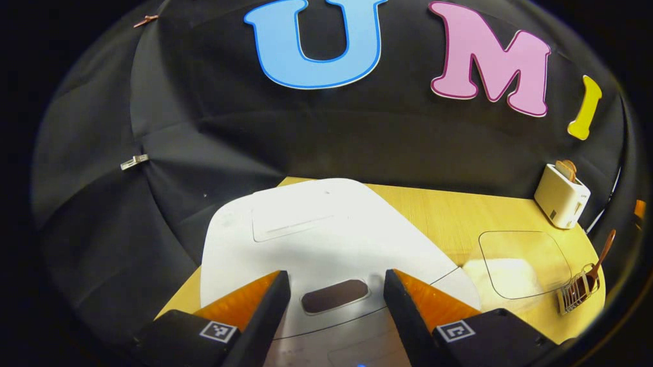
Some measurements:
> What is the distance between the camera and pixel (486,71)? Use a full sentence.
The distance from the camera to pixel (486,71) is 28.0 cm.
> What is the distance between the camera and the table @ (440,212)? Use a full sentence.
The distance from the camera to the table @ (440,212) is 53.4 cm.
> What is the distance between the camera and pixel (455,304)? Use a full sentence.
The distance from the camera to pixel (455,304) is 8.2 cm.
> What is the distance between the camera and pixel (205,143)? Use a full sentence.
The distance from the camera to pixel (205,143) is 62.3 cm.
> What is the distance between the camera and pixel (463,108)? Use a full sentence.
The distance from the camera to pixel (463,108) is 37.4 cm.
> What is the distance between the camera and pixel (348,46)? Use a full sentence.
The distance from the camera to pixel (348,46) is 34.5 cm.
